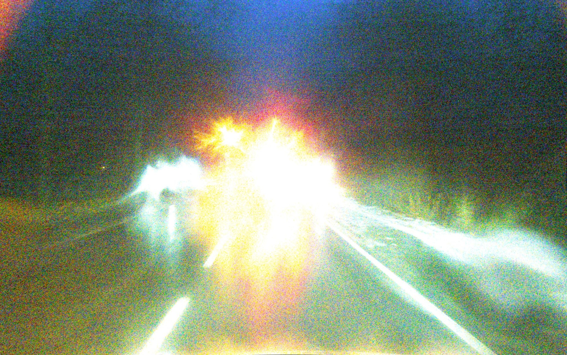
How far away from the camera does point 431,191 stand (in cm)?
1570

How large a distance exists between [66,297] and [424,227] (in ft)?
30.7

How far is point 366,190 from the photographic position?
2617cm

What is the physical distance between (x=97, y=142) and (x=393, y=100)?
14.0 metres

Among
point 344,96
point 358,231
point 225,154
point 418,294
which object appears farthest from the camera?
point 225,154

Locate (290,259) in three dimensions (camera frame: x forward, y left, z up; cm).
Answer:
(872, -4, -148)

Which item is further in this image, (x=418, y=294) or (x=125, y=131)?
(x=125, y=131)

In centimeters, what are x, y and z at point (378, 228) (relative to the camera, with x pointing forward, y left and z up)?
(1280, -241, -137)

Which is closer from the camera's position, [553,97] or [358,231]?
[358,231]

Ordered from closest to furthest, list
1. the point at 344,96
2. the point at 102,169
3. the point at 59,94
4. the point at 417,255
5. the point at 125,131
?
the point at 417,255 → the point at 59,94 → the point at 102,169 → the point at 125,131 → the point at 344,96

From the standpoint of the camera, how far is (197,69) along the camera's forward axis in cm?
2560

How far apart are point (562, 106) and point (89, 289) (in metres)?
14.2

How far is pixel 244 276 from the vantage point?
23.8ft

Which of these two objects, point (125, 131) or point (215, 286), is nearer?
point (215, 286)

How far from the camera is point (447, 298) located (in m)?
6.08

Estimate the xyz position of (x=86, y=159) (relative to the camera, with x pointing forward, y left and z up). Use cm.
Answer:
(2026, 855, 63)

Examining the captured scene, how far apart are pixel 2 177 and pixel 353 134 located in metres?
28.8

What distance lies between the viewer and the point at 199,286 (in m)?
6.48

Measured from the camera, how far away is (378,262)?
843 cm

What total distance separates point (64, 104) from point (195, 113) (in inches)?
559

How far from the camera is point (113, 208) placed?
18213 millimetres

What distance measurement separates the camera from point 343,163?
31660 millimetres

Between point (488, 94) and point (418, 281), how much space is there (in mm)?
13843
